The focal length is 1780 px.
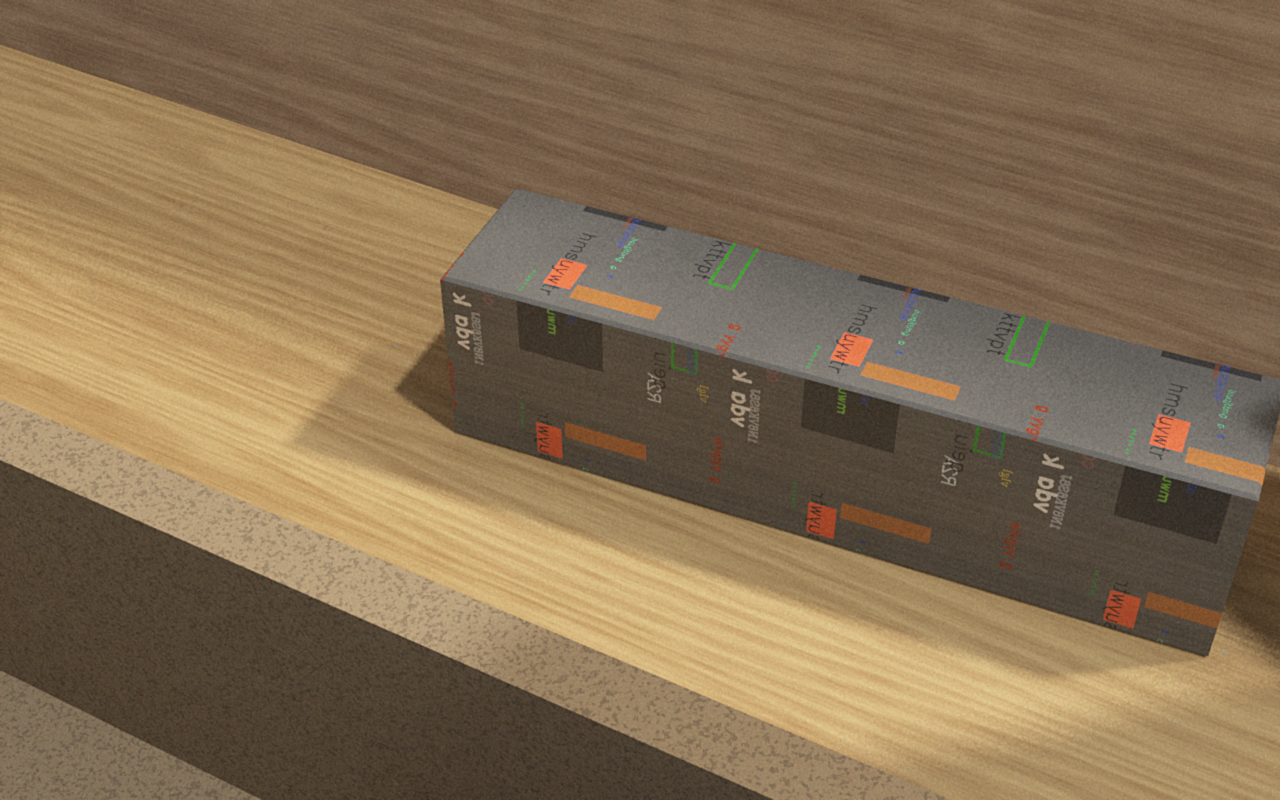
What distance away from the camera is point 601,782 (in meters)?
0.284

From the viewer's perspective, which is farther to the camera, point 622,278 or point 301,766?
point 622,278

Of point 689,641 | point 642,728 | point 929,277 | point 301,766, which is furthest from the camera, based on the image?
point 929,277

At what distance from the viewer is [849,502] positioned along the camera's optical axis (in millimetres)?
393

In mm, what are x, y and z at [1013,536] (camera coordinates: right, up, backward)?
(80, -29, -379)

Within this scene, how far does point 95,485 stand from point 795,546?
0.161 m

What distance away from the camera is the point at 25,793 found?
351 millimetres

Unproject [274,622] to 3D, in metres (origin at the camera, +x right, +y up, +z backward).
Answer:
(-0.063, -0.038, -0.304)

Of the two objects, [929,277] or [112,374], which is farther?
[929,277]

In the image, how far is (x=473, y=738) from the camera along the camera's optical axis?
0.295 metres

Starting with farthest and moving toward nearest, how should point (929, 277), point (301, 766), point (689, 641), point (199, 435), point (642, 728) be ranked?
point (929, 277) > point (199, 435) > point (689, 641) > point (301, 766) > point (642, 728)

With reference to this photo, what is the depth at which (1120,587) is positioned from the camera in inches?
14.81

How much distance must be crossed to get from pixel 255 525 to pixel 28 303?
0.647 ft

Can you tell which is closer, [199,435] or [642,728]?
[642,728]

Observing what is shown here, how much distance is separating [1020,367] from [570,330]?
9.8 cm

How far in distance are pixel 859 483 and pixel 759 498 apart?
0.086 feet

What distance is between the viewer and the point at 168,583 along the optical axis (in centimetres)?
31.5

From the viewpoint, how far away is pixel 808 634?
38.4cm

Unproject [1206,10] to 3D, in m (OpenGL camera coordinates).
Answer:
(0.150, 0.103, -0.470)

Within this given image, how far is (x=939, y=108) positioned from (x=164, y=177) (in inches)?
8.99

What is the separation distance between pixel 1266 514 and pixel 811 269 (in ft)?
0.395

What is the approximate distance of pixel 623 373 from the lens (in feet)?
1.299

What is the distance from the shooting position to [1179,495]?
354 mm
